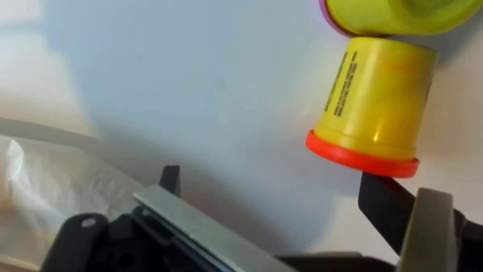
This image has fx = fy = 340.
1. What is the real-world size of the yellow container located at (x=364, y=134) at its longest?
5.6 cm
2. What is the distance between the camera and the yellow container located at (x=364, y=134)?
14.7 cm
